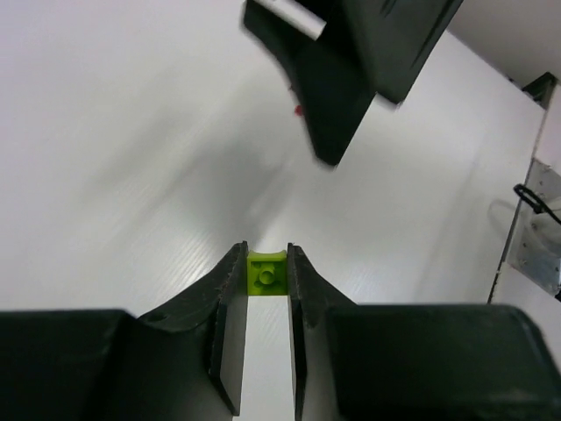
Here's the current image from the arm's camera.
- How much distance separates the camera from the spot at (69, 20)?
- 387 mm
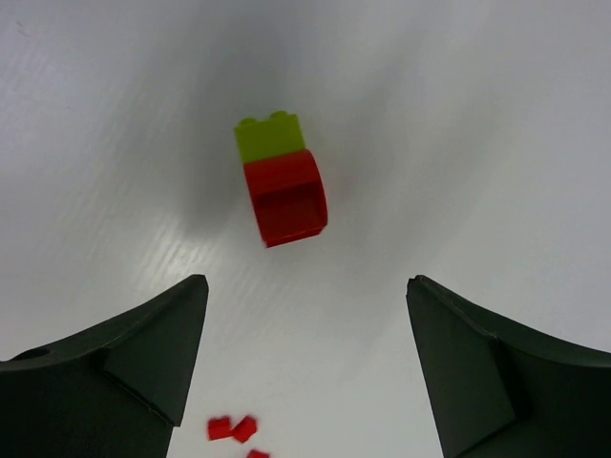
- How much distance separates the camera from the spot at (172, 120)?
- 198 mm
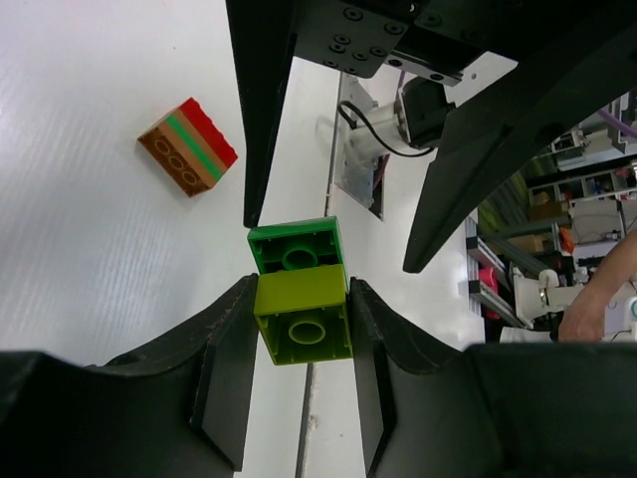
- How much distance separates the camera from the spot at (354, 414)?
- 462 mm
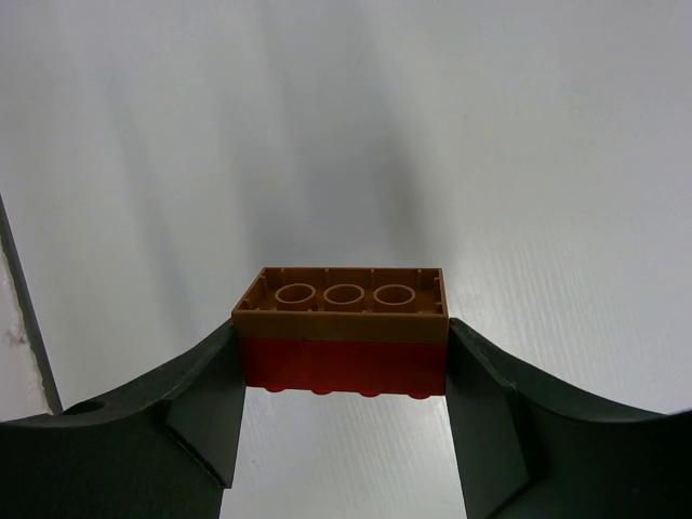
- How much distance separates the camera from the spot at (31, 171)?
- 288 mm
